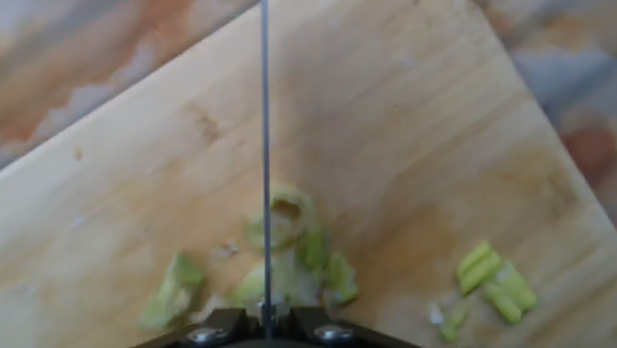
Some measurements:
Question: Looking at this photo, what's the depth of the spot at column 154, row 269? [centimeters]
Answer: Roughly 28 centimeters from the viewpoint.

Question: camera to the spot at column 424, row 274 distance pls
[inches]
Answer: 12 inches or so.

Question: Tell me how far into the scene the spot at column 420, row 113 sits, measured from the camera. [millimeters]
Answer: I'd say 295 millimeters.

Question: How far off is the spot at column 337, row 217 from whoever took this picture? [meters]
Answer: About 0.29 meters.

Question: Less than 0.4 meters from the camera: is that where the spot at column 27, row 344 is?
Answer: Yes

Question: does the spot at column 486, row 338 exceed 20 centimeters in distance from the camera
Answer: Yes

